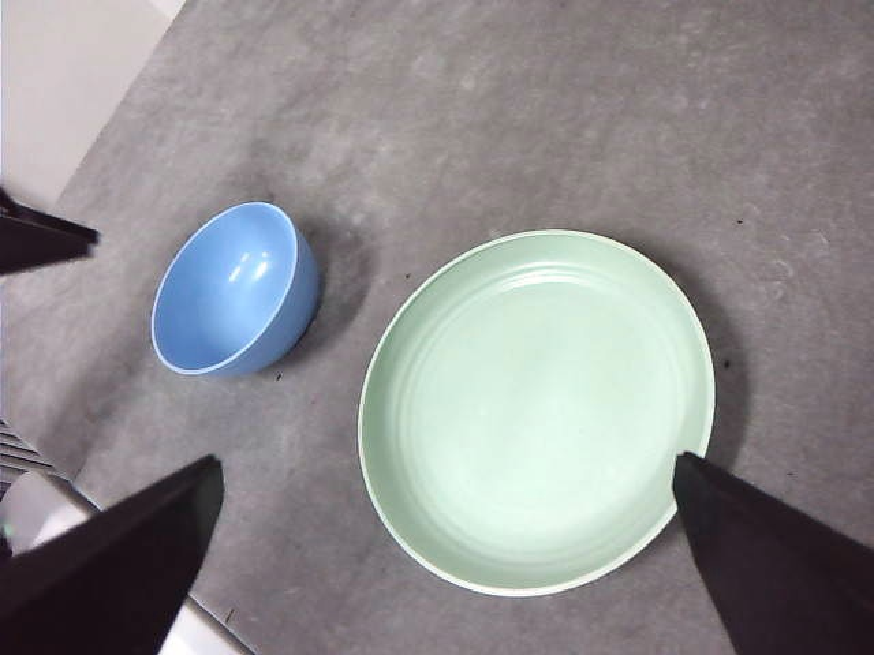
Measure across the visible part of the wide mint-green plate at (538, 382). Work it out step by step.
True size ≈ 19.7 cm
Opposite edges: (450, 580), (619, 243)
Size in the image = sqrt((619 - 450)^2 + (580 - 243)^2) = 377 px
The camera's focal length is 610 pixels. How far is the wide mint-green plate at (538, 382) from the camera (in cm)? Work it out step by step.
Depth = focal length * true size / size in the image = 610 * 19.7 / 377 = 31.9 cm
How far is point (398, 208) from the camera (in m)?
0.47
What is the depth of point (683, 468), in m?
0.12
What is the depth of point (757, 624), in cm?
9.5
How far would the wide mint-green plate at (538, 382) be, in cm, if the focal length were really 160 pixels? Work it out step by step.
Depth = focal length * true size / size in the image = 160 * 19.7 / 377 = 8.4 cm
